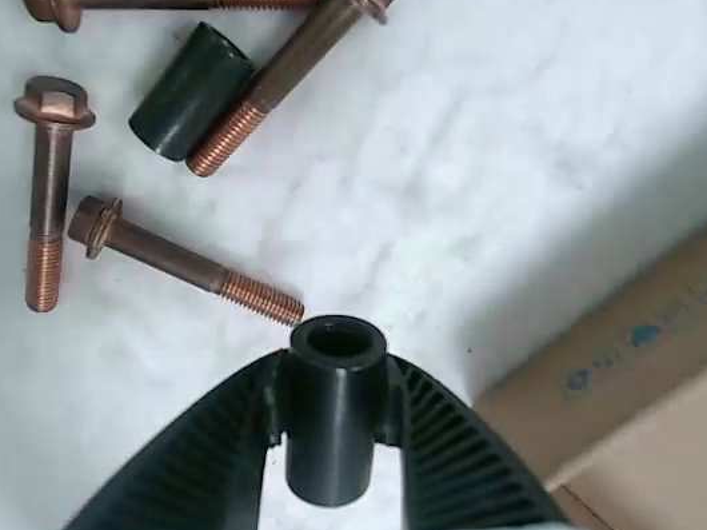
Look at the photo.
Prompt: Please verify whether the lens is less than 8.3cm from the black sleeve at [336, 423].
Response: No.

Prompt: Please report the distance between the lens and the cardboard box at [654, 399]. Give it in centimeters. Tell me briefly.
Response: Estimated at 15.4cm.

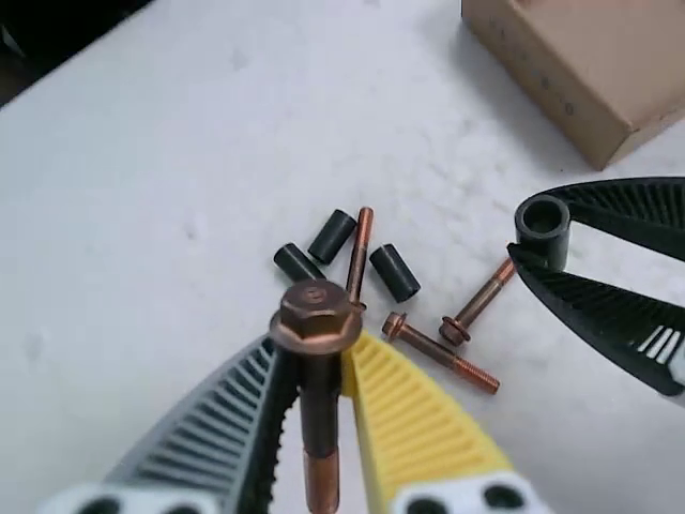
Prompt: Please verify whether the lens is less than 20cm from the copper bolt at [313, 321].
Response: Yes.

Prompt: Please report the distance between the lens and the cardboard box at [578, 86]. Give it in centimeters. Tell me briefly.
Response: Estimated at 30.2cm.

